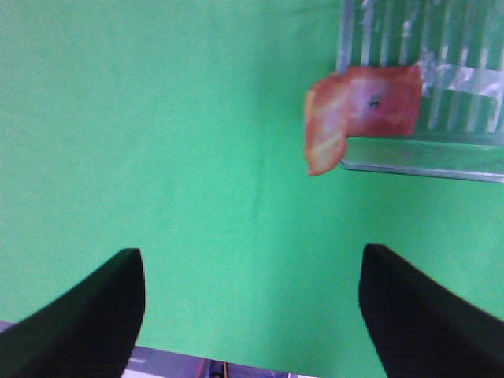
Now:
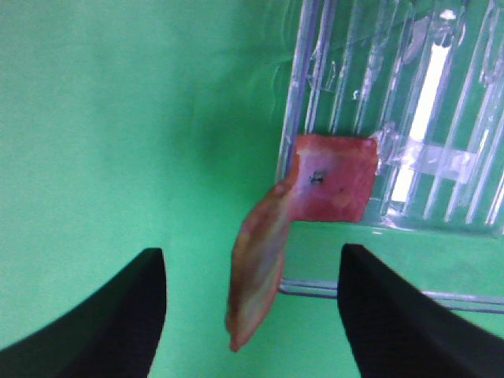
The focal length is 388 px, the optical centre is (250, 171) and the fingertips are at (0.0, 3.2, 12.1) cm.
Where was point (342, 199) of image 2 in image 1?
[395, 116]
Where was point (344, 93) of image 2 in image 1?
[390, 33]
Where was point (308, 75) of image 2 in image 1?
[360, 22]
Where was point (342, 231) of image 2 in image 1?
[398, 144]
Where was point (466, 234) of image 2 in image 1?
out of view
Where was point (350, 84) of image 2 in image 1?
[394, 25]
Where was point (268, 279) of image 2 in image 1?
[332, 138]
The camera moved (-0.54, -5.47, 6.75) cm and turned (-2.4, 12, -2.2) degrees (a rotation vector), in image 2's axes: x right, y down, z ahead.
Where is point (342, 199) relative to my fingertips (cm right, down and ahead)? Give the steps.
Match in image 1: (395, 116)
Lens distortion: small
Corrected for the turn = (395, 116) rotated by (2.4, -12, 2.2) degrees = (311, 107)
Disparity in y = 107 − 199 = -92 px
Pixels from centre = 107 − 171 = -64 px
Depth = (focal length × move down − pixels from centre × move ahead) / disparity = (388 × (-5.47) − (-64) × 6.75) / (-92) = (-2122.36 − (-432)) / (-92) = -1690.36 / (-92) = 18.4 cm
Right of the camera = (x − centre x) × depth / focal length = (342 − 250) × 18.4 / 388 = 4.4 cm
Down from the camera = (y − centre y) × depth / focal length = (199 − 171) × 18.4 / 388 = 1.3 cm
Offset = (right, down, depth) − fingertips = (4.4, 1.3, 18.4) − (0.0, 3.2, 12.1) = (4.4, -1.9, 6.3) cm
Would the fingertips close on that exact spot? no
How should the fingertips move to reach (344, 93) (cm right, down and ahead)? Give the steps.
Match in image 1: (390, 33)
Lens distortion: small
Corrected for the turn = (390, 33) rotated by (2.4, -12, 2.2) degrees = (310, 26)
Disparity in y = 26 − 93 = -67 px
Pixels from centre = 26 − 171 = -145 px
Depth = (focal length × move down − pixels from centre × move ahead) / disparity = (388 × (-5.47) − (-145) × 6.75) / (-67) = (-2122.36 − (-978.75)) / (-67) = -1143.61 / (-67) = 17.1 cm
Right of the camera = (x − centre x) × depth / focal length = (344 − 250) × 17.1 / 388 = 4.1 cm
Down from the camera = (y − centre y) × depth / focal length = (93 − 171) × 17.1 / 388 = -3.4 cm
Offset = (right, down, depth) − fingertips = (4.1, -3.4, 17.1) − (0.0, 3.2, 12.1) = (4.1, -6.6, 5.0) cm
Would the fingertips close on that exact spot? no
